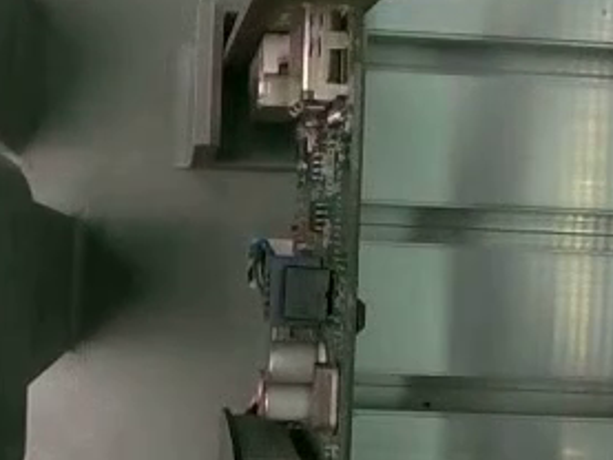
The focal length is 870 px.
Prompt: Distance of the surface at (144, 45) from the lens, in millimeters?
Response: About 197 mm.

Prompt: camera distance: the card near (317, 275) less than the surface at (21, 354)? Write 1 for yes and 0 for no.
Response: 0

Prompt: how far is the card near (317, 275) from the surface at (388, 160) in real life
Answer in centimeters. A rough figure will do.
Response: approx 9 cm

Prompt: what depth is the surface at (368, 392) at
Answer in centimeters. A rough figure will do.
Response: About 21 cm.

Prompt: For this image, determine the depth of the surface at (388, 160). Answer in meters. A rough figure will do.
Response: 0.21 m from the camera.

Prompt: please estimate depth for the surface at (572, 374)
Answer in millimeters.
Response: The depth is 213 mm.

